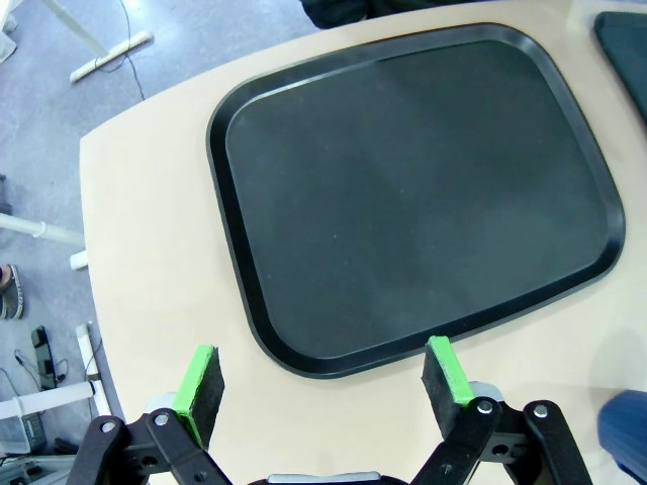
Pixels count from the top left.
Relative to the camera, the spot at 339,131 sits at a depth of 30.0 centimetres.
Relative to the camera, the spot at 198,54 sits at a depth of 137.1 centimetres.
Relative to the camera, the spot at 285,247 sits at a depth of 29.0 centimetres.
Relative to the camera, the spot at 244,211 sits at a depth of 29.8 centimetres.
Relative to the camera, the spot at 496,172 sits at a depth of 28.1 centimetres.
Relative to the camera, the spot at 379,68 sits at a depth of 30.5 centimetres.
